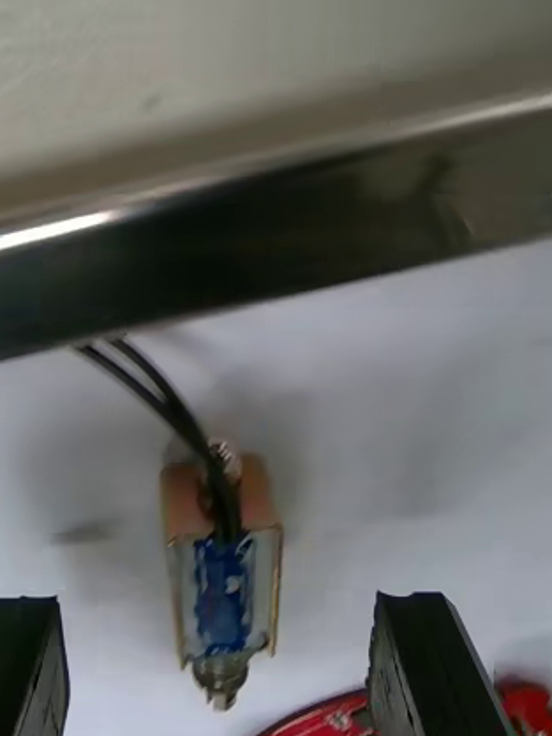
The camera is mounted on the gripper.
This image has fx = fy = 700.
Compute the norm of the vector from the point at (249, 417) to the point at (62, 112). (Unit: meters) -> 0.049 m
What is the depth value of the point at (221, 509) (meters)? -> 0.095 m
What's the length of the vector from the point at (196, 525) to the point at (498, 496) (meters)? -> 0.051 m
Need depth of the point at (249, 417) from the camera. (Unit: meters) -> 0.101 m
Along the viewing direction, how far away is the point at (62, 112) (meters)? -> 0.076 m
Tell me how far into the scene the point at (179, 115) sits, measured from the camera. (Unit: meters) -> 0.077 m
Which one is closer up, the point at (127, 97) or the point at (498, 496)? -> the point at (127, 97)
